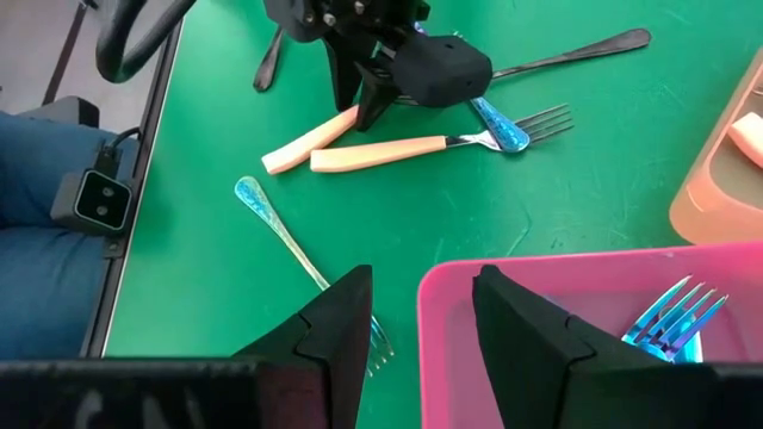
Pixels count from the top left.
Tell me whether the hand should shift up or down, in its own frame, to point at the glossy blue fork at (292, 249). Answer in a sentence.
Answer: In the tool frame, pointing straight at the glossy blue fork at (292, 249) requires the gripper to move down.
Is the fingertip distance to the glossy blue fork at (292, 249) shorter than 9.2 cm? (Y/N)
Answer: N
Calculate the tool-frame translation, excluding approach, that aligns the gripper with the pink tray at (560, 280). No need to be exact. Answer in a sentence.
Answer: The in-plane displacement from the gripper axis to the pink tray at (560, 280) amounts to 9 cm to the right and 6 cm down.
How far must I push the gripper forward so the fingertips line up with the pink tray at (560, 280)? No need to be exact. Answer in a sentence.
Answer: Depth-wise, along the approach, the pink tray at (560, 280) lies in front of the fingers by 10 cm.
